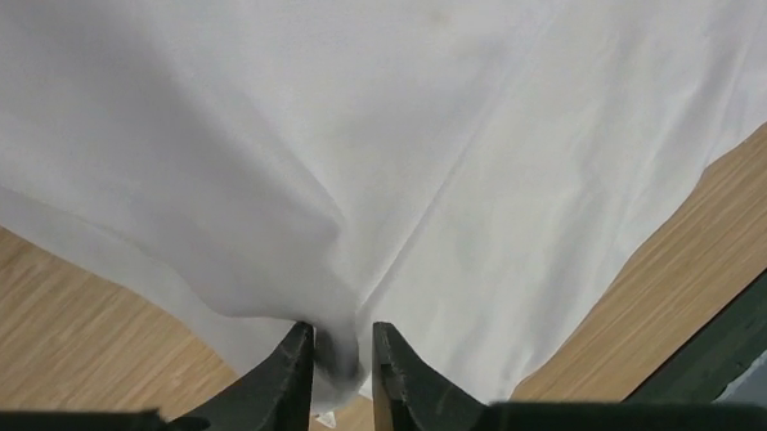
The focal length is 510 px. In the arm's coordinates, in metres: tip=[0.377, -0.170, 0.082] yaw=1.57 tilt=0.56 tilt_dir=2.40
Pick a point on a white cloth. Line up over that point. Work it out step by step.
White cloth: at (427, 143)
Spot straight below the gripper: (289, 252)
Offset right in the picture: about 0.063 m
Offset up in the picture: about 0.035 m
Picture right, in the arm's axes = (cos(yaw), sin(yaw)) = (cos(1.57), sin(1.57)) = (0.001, 1.000)
Picture up, in the arm's axes = (-sin(yaw), cos(yaw)) = (-1.000, 0.001)
Move = offset right * picture right + offset up * picture up = 0.063 * (0.001, 1.000) + 0.035 * (-1.000, 0.001) = (-0.035, 0.063) m
Goal = tip + move = (0.377, -0.170) + (-0.035, 0.063) = (0.342, -0.107) m
Length of the move = sqrt((-0.035)^2 + 0.063^2) = 0.072 m
Lined up before moving (within 0.02 m)? 0.072 >= 0.02, so no
